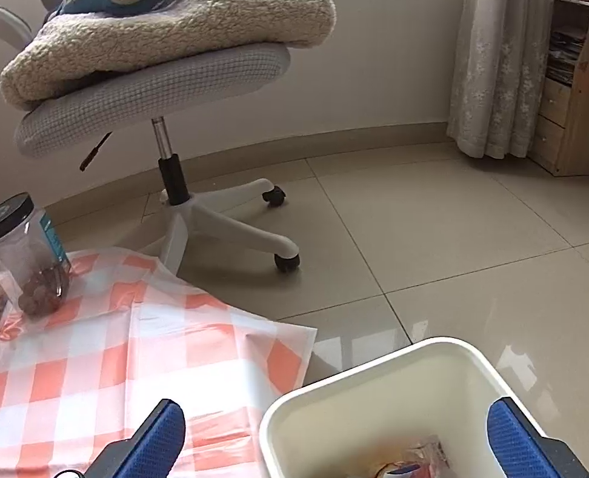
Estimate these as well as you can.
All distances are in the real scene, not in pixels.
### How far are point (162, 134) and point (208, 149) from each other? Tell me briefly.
My estimate is 55.3 cm.

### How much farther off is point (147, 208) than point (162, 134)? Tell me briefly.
Looks like 47.1 cm.

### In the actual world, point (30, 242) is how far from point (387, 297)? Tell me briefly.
They're about 66.9 cm apart.

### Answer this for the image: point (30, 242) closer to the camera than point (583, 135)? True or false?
true

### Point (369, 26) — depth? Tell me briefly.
It's 115.9 cm away.

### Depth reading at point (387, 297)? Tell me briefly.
Close to 76.6 cm.

